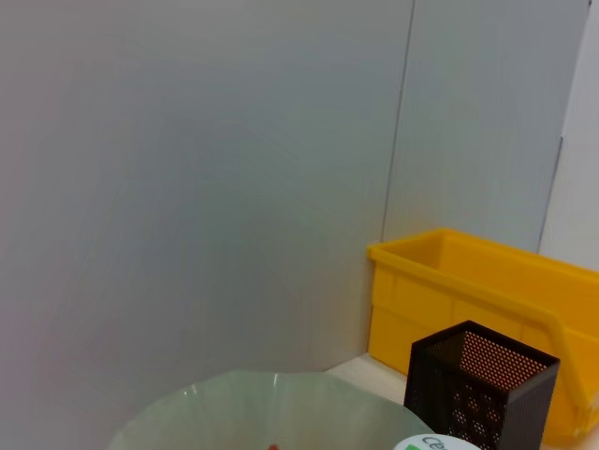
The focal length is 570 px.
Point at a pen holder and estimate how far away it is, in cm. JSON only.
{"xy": [482, 395], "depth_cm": 35.0}
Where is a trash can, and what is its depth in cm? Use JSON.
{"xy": [468, 292], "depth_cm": 48.3}
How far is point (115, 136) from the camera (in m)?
0.34
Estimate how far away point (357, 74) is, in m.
0.47
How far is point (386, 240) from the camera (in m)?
0.57
